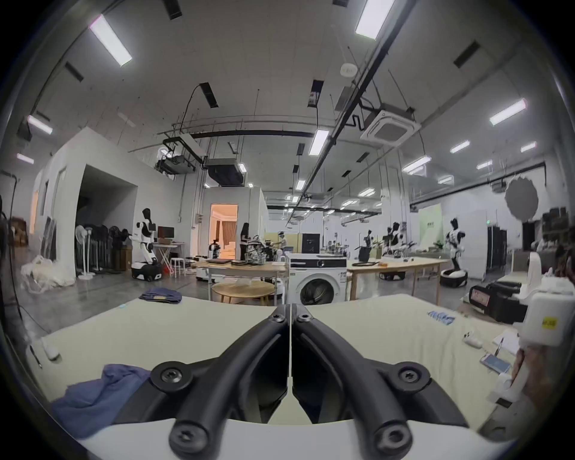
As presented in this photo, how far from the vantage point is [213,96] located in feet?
12.939

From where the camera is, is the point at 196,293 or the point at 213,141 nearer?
the point at 196,293

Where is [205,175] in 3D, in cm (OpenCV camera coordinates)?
(-338.7, -227.2, 631.1)

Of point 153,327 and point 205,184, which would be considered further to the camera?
point 205,184

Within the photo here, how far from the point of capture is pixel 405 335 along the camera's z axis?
0.581 meters

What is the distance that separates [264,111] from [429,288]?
275.87 inches

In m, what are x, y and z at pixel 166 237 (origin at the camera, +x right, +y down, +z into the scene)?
(-3.883, 0.219, 4.602)

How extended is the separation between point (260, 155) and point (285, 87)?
4419 mm

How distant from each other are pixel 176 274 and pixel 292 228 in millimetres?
6093

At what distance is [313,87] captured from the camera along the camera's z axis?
12.426 ft

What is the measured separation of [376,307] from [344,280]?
65.1 centimetres

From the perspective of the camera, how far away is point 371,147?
6591 mm

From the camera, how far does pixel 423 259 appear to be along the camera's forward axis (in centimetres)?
220.0

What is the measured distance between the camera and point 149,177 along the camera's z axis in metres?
3.992

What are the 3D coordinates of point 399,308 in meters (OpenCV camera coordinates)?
(0.740, 0.521, 0.900)

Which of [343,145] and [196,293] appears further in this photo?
[343,145]

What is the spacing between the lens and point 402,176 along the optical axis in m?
6.260

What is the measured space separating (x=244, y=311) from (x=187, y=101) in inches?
248.25

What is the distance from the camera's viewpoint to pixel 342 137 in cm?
622.5

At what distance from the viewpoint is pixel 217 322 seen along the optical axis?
76.1 centimetres

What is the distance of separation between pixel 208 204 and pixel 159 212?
6.974 feet

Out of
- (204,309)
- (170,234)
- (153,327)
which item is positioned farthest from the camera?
(170,234)

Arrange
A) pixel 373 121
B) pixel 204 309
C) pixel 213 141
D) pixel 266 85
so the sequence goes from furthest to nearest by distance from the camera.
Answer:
pixel 213 141, pixel 266 85, pixel 373 121, pixel 204 309
